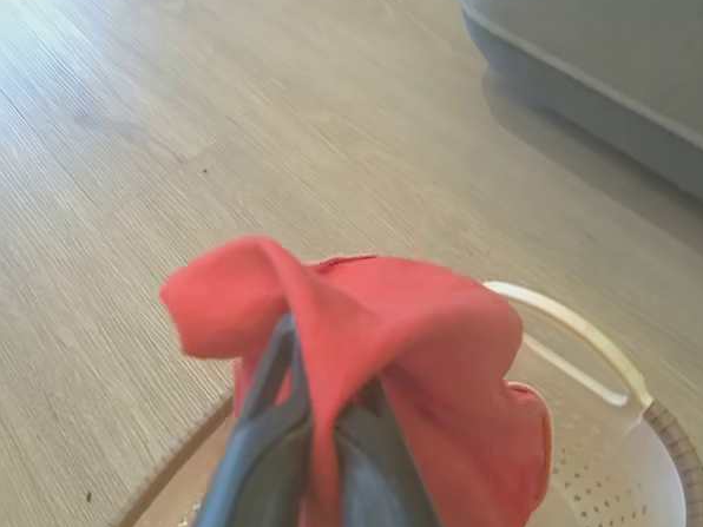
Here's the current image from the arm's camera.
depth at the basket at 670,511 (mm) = 302
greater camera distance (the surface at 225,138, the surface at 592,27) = surface at 225,138
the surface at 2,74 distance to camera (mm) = 793
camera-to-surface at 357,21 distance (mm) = 769
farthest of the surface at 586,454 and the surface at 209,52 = surface at 209,52
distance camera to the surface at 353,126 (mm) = 668
